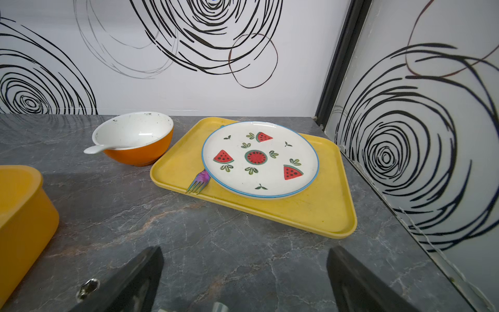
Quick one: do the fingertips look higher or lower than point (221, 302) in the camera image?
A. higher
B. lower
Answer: A.
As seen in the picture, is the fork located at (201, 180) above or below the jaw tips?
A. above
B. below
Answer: A.
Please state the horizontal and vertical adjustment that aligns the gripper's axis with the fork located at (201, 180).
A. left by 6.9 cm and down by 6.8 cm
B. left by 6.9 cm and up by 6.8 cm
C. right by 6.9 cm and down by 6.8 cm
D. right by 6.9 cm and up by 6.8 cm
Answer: A.
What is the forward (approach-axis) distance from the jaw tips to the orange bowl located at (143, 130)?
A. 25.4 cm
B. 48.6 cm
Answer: A.
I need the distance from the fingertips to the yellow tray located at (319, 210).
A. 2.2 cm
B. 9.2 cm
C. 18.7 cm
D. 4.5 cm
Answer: C.
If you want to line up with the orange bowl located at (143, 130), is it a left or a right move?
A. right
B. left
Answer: B.
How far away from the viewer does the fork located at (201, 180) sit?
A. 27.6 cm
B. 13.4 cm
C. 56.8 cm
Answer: A.
